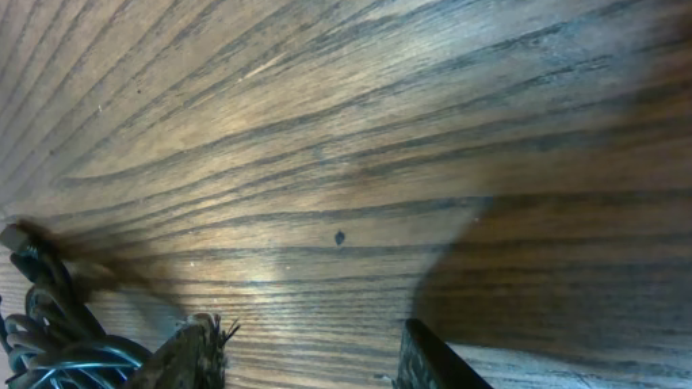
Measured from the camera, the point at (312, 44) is 8 centimetres away.
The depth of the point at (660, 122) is 6 centimetres.
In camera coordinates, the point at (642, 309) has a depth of 8 centimetres.
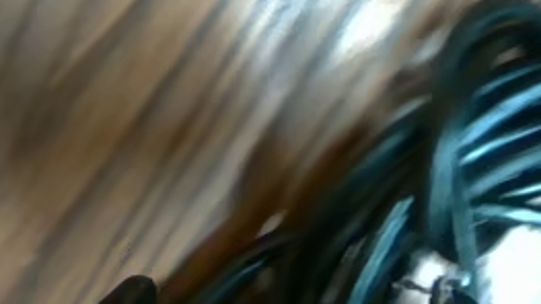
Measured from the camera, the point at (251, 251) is 13 centimetres away.
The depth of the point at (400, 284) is 13 centimetres.
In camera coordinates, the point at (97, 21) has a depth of 12 centimetres.
